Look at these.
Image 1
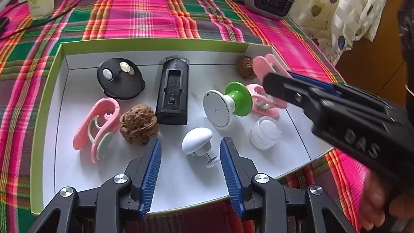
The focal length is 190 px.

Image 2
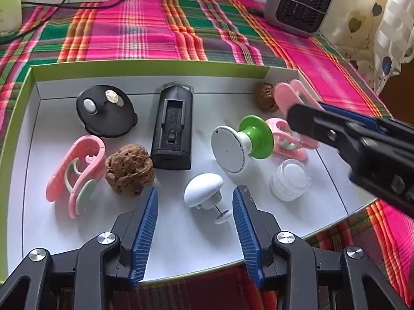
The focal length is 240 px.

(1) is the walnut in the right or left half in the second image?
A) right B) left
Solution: B
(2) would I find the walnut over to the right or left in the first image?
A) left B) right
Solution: A
